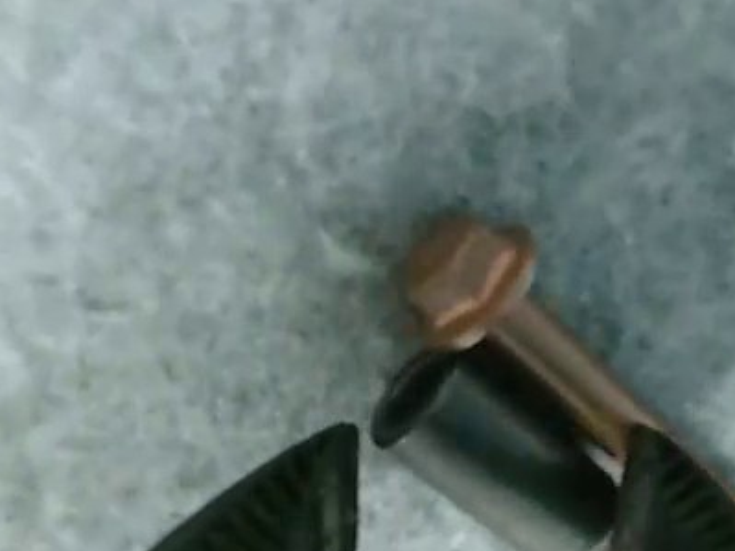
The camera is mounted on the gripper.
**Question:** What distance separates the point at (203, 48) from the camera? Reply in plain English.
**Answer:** In camera coordinates, the point at (203, 48) has a depth of 4.2 in.

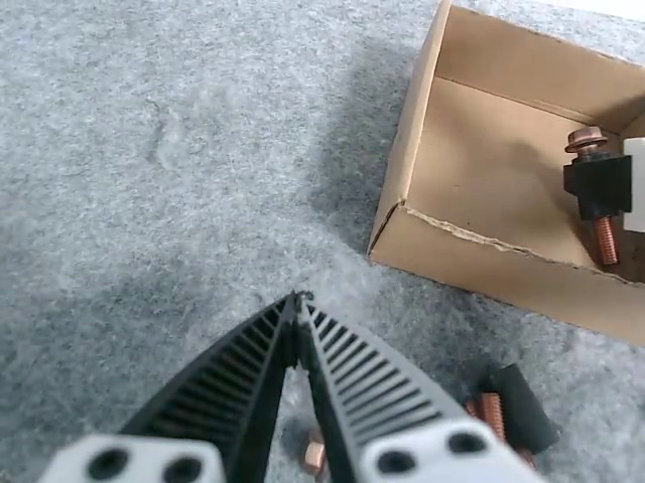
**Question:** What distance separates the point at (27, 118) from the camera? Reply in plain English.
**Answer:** In camera coordinates, the point at (27, 118) has a depth of 9.0 in.

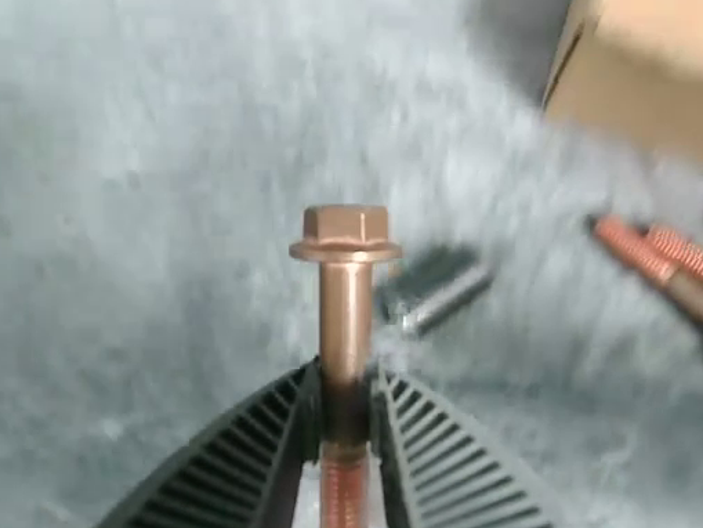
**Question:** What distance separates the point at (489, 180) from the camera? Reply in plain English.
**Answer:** In camera coordinates, the point at (489, 180) has a depth of 7.9 in.

